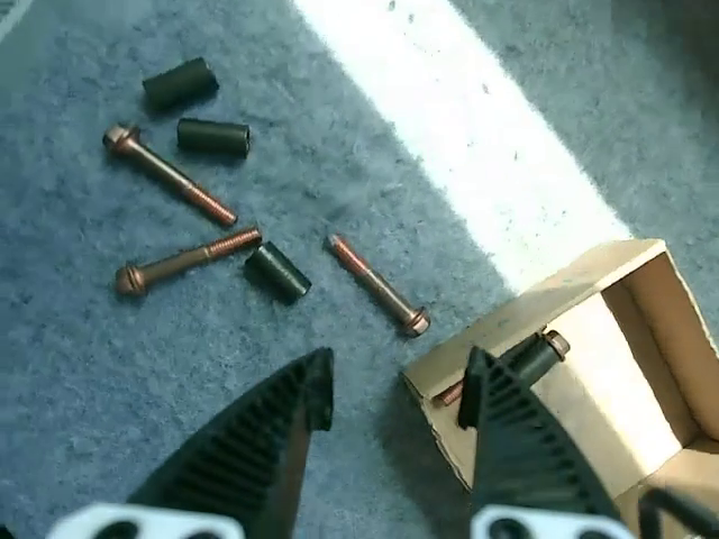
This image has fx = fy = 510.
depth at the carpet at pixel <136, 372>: 26.8 cm
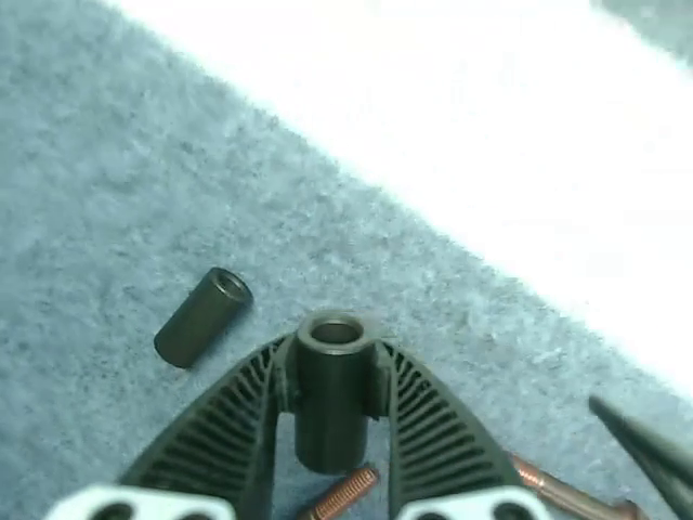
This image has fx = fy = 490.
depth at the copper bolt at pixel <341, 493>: 18.9 cm
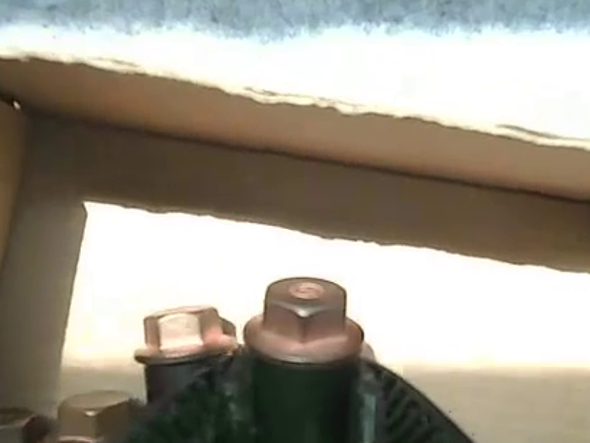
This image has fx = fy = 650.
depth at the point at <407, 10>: 15.5 cm
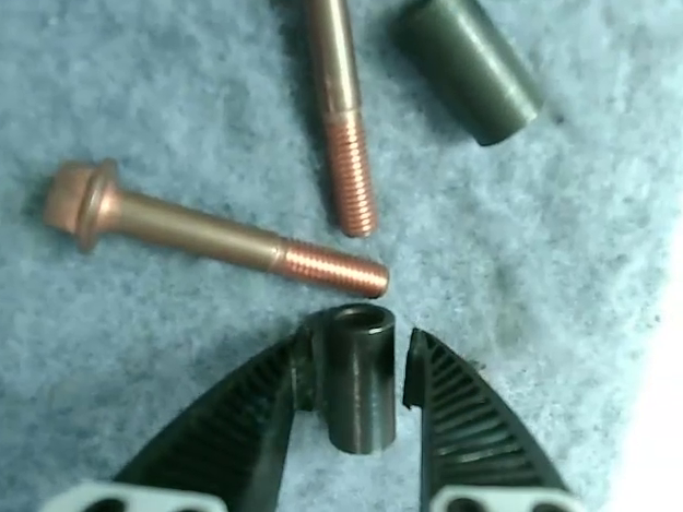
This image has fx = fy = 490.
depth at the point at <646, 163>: 13.4 cm
